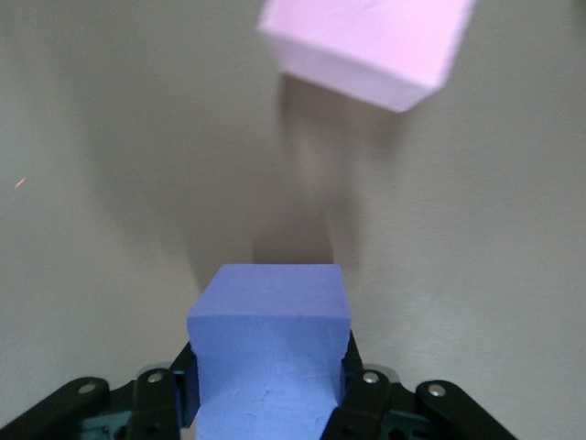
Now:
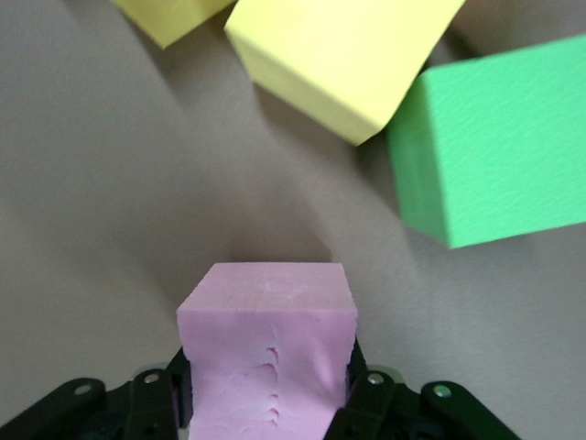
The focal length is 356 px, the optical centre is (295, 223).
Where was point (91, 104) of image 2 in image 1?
out of view
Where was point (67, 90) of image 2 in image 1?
out of view
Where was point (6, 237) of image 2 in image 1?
out of view
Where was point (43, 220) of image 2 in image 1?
out of view
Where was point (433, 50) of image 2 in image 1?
out of view
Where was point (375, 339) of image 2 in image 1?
[493, 87]
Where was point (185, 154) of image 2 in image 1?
out of view
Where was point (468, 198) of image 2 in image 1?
out of view
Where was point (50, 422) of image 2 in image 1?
on the gripper
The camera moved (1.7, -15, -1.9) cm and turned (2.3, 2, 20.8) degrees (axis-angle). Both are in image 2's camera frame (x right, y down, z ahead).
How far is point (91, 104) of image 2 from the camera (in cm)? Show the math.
In image 1: out of view, so can't triangulate
Depth: about 17.6 cm
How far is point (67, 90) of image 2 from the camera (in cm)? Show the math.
In image 1: out of view, so can't triangulate
Depth: about 17.6 cm
